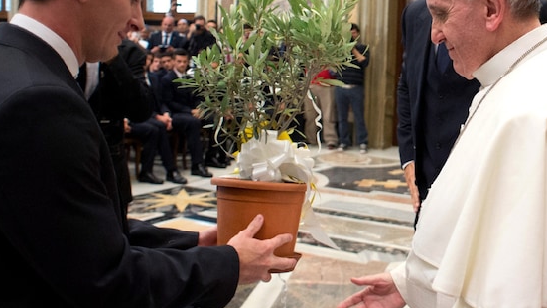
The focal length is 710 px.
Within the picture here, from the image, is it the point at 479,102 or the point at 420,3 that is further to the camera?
the point at 420,3

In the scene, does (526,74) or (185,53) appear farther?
(185,53)

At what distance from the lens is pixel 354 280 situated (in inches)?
68.2

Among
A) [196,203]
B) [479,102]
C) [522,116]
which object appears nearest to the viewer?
[522,116]

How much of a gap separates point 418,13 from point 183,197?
4.32 m

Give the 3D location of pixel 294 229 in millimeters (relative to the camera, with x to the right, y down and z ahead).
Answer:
(48, 174, 1646)

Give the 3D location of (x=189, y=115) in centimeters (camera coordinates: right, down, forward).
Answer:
(-100, -45, 837)

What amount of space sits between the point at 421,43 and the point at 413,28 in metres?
0.12

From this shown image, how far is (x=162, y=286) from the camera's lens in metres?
1.27

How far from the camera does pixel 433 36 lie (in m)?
1.54

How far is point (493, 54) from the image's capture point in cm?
149

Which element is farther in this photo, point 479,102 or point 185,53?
point 185,53

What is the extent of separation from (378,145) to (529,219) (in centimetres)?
967

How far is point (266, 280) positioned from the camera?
5.05ft

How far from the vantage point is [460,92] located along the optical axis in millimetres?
2309

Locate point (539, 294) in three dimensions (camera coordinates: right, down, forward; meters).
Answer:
(0.45, 0.24, 1.21)

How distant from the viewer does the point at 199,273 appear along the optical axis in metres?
1.33

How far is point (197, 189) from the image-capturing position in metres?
7.03

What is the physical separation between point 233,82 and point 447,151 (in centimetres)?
97

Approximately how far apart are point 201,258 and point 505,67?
742mm

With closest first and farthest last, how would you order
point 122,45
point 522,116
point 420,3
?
point 522,116, point 420,3, point 122,45

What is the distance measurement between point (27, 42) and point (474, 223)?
869mm

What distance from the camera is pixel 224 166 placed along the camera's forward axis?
28.9 ft
